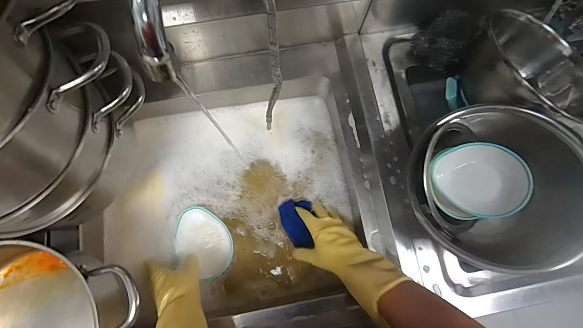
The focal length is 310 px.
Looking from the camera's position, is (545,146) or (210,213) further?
(210,213)

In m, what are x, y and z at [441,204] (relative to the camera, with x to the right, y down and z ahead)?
(0.246, 0.066, 0.502)

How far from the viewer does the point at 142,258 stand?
2.052ft

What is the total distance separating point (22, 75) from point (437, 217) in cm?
56.4

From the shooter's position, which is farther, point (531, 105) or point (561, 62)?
point (561, 62)

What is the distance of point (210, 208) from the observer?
25.93 inches

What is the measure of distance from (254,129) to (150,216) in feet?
0.949

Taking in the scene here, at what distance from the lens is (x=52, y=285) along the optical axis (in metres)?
0.527

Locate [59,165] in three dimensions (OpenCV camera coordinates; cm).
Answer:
(-31.3, 0.2, 41.4)

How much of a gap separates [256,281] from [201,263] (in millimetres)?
120

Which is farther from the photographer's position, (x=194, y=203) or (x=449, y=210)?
(x=194, y=203)

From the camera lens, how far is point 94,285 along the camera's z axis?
0.550m

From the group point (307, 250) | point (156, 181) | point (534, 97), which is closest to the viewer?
point (534, 97)

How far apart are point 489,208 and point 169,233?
23.76 inches

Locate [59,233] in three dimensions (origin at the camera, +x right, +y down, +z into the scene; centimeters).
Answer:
(-41.1, 12.3, 54.5)

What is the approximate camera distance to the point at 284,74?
636 mm

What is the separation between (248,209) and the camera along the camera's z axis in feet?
2.169

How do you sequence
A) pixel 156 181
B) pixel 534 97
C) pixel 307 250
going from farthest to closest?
pixel 156 181, pixel 307 250, pixel 534 97

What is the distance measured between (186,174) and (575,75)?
0.842 metres

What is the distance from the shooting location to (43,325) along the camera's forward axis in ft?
1.690

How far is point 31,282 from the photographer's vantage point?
20.90 inches

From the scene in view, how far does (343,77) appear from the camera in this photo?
0.618 meters

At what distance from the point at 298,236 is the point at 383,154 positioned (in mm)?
245
